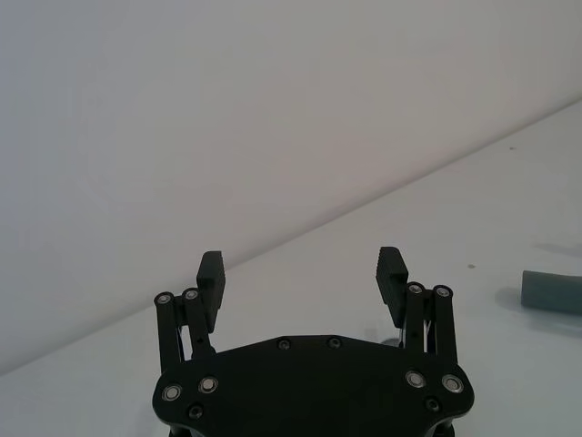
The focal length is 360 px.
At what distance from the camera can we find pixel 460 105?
0.522 metres

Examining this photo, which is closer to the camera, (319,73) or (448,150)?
(319,73)

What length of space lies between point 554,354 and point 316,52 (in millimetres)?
328

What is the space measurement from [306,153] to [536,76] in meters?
0.473

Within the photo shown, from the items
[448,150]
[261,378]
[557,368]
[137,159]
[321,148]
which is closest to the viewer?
[261,378]

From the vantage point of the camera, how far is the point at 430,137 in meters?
0.511

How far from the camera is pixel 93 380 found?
271 mm

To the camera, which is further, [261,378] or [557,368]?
[557,368]

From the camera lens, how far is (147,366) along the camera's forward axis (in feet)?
0.908

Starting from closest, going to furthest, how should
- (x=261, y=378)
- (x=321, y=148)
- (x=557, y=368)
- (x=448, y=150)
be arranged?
(x=261, y=378) < (x=557, y=368) < (x=321, y=148) < (x=448, y=150)

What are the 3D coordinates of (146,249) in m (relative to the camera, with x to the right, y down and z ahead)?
(-0.135, 0.028, 0.337)

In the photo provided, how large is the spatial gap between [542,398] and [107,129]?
14.26 inches

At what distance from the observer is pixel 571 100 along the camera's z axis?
700mm

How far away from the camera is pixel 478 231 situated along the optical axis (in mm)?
383

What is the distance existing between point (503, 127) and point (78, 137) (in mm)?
625

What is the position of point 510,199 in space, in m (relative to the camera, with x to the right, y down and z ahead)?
(0.268, -0.025, 0.432)

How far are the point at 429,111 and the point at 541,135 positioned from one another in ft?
0.804

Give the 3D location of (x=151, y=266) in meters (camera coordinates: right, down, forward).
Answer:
(-0.134, 0.045, 0.345)

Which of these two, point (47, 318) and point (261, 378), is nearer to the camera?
point (261, 378)

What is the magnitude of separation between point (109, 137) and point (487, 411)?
0.333m

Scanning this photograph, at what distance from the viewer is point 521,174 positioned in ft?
1.575

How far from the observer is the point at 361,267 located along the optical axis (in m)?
0.353

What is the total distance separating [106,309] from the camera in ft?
1.113
